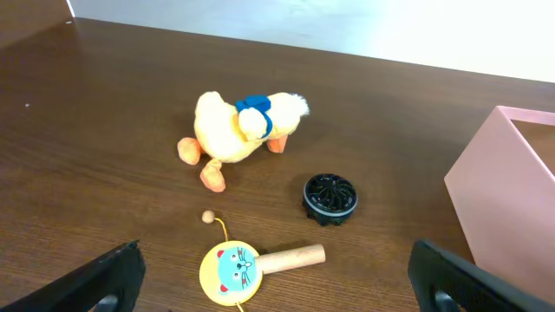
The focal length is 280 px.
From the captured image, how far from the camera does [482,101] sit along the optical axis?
0.475 m

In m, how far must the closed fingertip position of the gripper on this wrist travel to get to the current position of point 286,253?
0.144

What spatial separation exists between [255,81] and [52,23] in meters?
0.465

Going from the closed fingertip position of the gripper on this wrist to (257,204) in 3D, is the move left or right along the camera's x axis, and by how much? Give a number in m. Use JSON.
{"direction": "left", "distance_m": 0.021}

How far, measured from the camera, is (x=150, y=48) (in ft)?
1.727

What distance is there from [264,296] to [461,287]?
17.7 cm

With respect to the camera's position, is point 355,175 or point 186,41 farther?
point 186,41

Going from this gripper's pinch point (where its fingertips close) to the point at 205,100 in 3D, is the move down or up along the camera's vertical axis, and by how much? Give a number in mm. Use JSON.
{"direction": "up", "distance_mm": 90}

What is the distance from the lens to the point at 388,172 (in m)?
0.331

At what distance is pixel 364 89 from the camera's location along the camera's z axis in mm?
472

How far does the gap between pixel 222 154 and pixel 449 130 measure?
1.078 ft

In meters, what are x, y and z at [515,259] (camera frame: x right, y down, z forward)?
(0.178, 0.077, 0.209)

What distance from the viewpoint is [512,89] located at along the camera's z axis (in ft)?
1.694

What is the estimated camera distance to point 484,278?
66 millimetres

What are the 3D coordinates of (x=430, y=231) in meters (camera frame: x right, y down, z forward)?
(0.149, 0.074, 0.274)

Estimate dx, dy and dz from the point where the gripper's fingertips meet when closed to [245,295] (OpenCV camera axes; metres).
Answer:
(-0.024, 0.070, 0.114)

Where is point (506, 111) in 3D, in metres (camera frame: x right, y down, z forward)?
(0.211, -0.042, 0.258)

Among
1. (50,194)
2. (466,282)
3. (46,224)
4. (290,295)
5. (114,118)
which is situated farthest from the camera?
(114,118)

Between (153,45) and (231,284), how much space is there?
1.631 feet

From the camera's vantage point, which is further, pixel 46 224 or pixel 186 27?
pixel 186 27

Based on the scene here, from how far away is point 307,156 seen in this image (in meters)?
0.341

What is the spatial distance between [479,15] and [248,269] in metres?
0.582

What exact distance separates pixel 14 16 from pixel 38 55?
105 millimetres

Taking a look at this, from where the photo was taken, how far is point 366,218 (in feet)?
0.918

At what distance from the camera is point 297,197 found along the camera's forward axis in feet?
0.963

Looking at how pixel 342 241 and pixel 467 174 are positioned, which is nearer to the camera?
pixel 342 241

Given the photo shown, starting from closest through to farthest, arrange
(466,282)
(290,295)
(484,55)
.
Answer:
(466,282) → (290,295) → (484,55)
